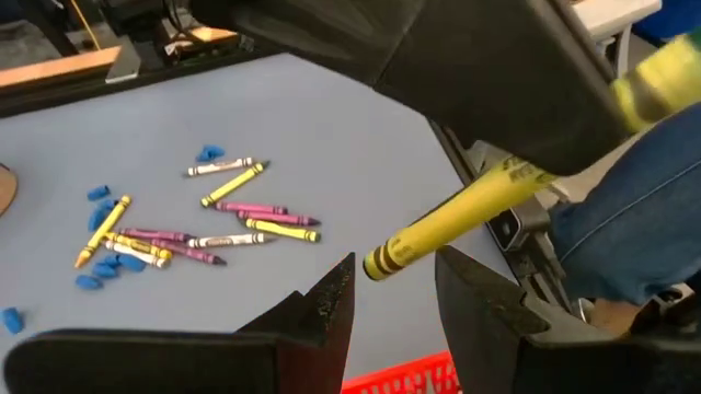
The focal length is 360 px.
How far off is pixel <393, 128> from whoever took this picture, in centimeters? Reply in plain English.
In camera coordinates, pixel <393, 128> has a depth of 44.4 centimetres.
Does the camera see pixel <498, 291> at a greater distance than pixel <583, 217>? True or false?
False
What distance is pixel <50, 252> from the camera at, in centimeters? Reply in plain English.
Pixel <50, 252> is at a depth of 37.6 centimetres.
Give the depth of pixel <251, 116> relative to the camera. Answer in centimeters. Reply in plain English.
Pixel <251, 116> lies at roughly 49.0 centimetres from the camera.
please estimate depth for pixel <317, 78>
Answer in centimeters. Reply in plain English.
Measured from the camera, pixel <317, 78> is 53.2 centimetres away.
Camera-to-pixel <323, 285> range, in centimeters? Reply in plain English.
The distance from the camera to pixel <323, 285> is 7.7 centimetres.
